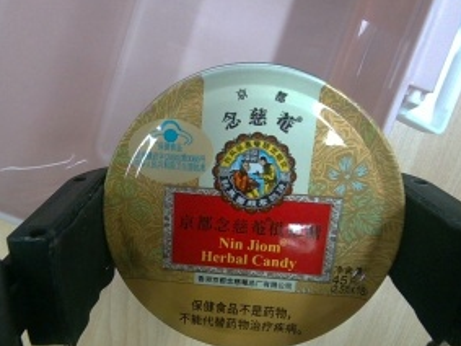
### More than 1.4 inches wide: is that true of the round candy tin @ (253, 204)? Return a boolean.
true

